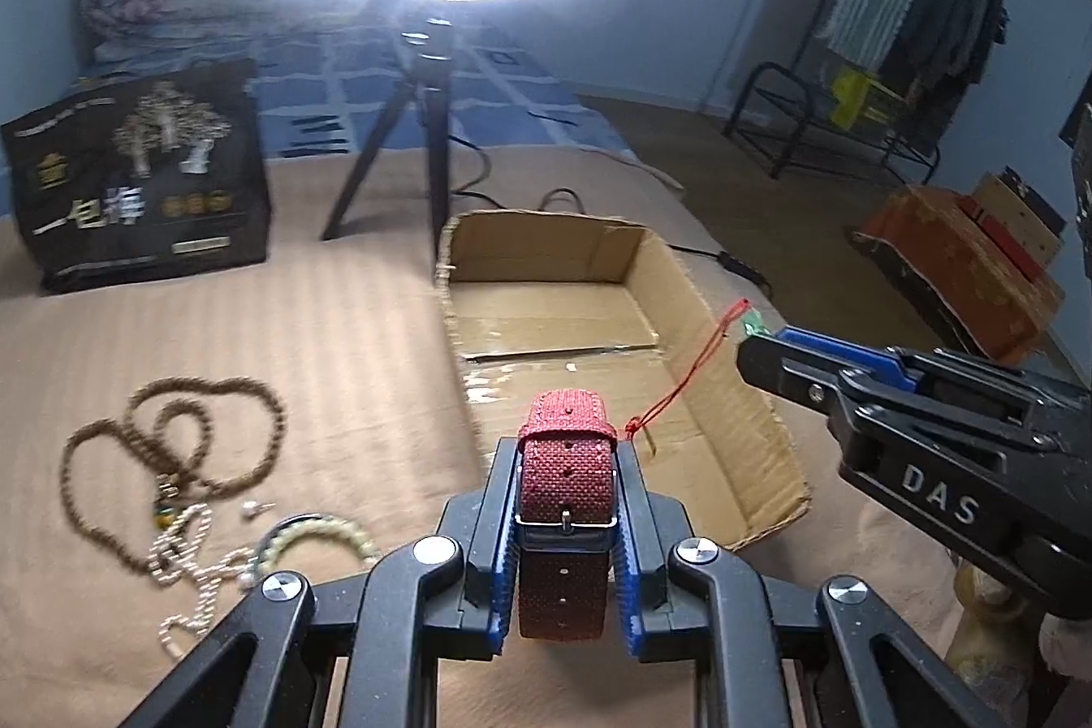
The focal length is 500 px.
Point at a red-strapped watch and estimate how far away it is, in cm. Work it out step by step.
Location: (566, 520)
Endpoints: (516, 514), (615, 515)
Apparent span = sqrt((615 - 516)^2 + (515 - 514)^2) = 99 px
Physical span: about 1.9 cm
Distance = focal length * physical span / apparent span = 500 * 1.9 / 99 = 9.6 cm
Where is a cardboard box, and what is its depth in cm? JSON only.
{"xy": [548, 301], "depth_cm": 38.9}
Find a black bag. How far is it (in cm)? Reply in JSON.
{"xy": [142, 180], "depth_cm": 26.3}
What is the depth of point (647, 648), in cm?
6.3
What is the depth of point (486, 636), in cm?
6.2
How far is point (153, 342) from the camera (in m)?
0.266
